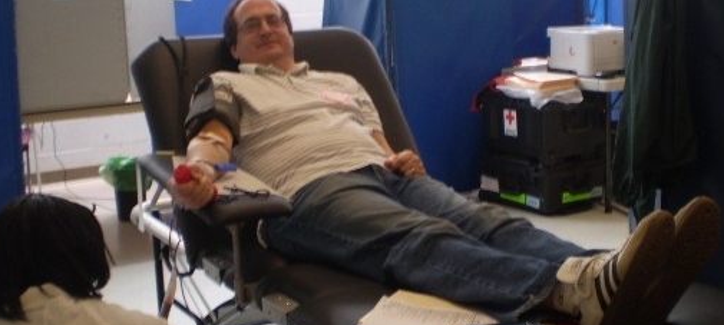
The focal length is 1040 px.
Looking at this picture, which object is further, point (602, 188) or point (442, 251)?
point (602, 188)

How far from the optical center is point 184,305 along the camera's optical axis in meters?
2.99

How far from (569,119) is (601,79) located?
0.71 feet

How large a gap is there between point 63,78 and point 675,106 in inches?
90.4

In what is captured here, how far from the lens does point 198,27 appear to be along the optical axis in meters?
4.84

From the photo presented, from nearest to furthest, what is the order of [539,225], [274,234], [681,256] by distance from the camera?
[681,256]
[274,234]
[539,225]

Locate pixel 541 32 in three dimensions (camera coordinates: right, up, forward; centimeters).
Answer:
(88, 64, 506)

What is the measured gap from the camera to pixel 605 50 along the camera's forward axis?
4.28 metres

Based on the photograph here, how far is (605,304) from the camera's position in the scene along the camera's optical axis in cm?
173

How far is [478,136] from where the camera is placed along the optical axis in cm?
469

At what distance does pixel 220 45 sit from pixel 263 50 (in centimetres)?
14

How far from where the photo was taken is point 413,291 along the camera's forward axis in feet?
6.63

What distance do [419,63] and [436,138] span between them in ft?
1.18

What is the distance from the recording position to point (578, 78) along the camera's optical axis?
432cm

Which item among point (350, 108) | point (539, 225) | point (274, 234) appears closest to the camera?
point (274, 234)

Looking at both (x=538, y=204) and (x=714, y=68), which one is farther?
(x=538, y=204)

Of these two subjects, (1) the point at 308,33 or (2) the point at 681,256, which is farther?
(1) the point at 308,33

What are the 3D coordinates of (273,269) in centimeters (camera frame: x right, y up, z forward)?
(-19, -23, 223)

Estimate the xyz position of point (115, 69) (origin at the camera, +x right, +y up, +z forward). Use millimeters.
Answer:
(-919, 348, 3897)

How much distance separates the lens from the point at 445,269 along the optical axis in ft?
6.56

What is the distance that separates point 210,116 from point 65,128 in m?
2.93

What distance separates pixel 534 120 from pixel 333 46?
1.55 meters

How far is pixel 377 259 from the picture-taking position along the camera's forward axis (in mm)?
2122
